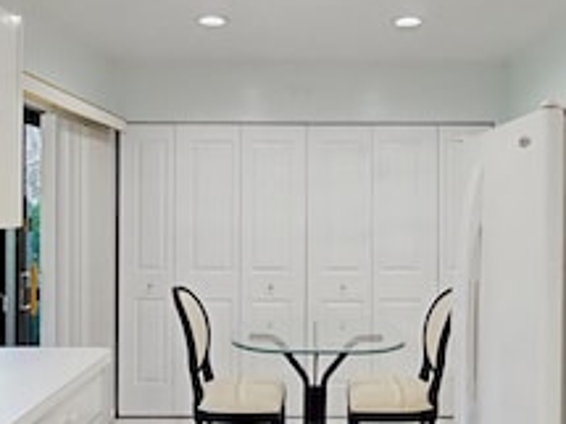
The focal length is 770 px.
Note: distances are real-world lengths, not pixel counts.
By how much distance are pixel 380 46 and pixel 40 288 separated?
237 cm

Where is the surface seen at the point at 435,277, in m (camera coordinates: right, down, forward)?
(1.03, 0.44, 5.09)

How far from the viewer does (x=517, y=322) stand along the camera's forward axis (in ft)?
6.42

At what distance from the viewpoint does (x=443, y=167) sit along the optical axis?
510 cm

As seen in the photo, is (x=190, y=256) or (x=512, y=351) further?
(x=190, y=256)

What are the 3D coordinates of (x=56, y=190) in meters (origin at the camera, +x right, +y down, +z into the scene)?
(-1.24, -0.12, 4.27)

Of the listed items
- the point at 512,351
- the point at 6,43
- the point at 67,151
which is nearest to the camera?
the point at 512,351

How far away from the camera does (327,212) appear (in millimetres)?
5120

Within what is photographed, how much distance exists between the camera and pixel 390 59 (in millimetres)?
4949

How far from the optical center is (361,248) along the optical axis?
513 centimetres

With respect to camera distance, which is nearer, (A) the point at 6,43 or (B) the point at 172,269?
(A) the point at 6,43

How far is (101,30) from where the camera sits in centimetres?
417

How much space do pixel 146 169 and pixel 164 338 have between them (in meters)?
1.13

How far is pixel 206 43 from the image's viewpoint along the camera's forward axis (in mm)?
4527

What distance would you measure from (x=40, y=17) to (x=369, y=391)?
2.45 m

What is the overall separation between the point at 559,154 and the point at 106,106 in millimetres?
3614

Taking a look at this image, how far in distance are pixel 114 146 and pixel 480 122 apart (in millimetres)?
2451

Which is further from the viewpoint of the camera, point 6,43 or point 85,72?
point 85,72

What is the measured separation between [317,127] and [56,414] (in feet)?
10.4

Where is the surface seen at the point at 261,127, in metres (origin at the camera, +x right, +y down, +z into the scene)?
(-0.13, -0.56, 5.13)

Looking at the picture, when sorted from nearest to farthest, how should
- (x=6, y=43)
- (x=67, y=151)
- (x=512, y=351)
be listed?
(x=512, y=351) → (x=6, y=43) → (x=67, y=151)

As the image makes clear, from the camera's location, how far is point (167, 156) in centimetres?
515

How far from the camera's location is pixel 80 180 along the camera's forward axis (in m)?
4.62
